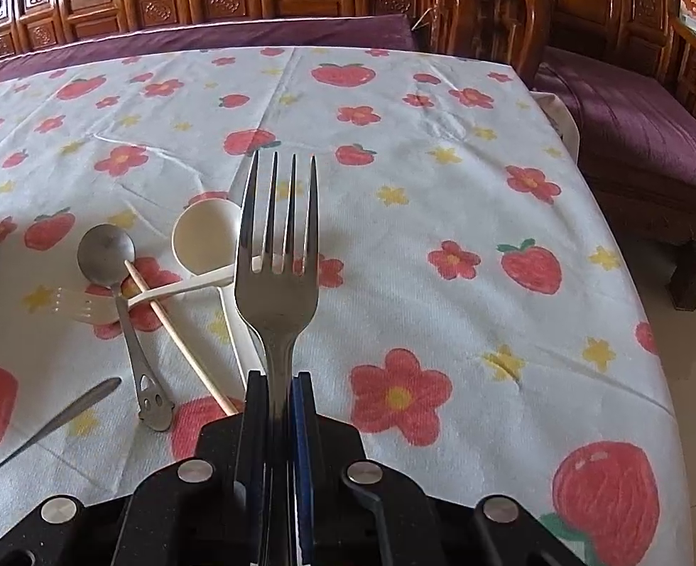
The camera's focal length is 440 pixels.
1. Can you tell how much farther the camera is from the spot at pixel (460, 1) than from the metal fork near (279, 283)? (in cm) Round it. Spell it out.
forty-three centimetres
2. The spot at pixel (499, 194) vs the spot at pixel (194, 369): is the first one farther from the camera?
yes
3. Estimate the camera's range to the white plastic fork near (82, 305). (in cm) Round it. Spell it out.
twenty-five centimetres
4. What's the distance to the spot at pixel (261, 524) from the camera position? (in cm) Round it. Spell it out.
seven centimetres
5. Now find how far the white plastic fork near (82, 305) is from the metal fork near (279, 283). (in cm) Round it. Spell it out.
nineteen centimetres
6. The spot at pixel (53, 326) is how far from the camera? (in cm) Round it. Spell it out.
twenty-four centimetres
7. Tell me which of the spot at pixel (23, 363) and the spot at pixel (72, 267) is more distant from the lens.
the spot at pixel (72, 267)
